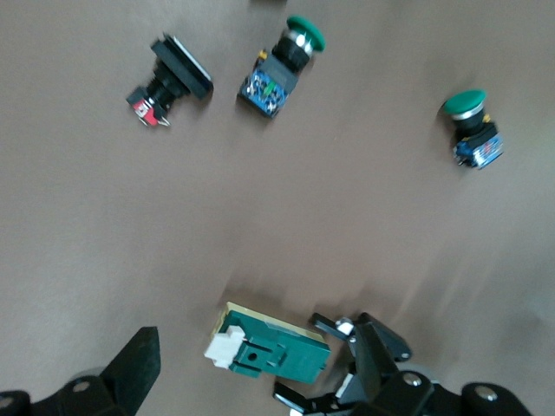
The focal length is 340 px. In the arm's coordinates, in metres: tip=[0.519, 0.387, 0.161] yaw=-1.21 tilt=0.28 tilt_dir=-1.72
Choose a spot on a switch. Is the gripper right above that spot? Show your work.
Switch: pixel (273, 348)
Going straight down, the gripper lands at: (223, 231)
Gap right in the image ≈ 0.036 m
Gap up in the image ≈ -0.106 m
Image right, in the arm's axes = (cos(yaw), sin(yaw)) = (cos(-1.21), sin(-1.21)) = (0.353, -0.936)
Image up, in the arm's axes = (-sin(yaw), cos(yaw)) = (0.936, 0.353)
Move = gap right × image right + gap up × image up = 0.036 × (0.353, -0.936) + (-0.106) × (0.936, 0.353) = (-0.087, -0.071) m
New position = tip + move = (0.519, 0.387) + (-0.087, -0.071) = (0.432, 0.316) m
Length of the move = √((-0.087)² + (-0.071)²) = 0.112 m
Lined up (within 0.02 m)? 0.112 ≥ 0.02, so no
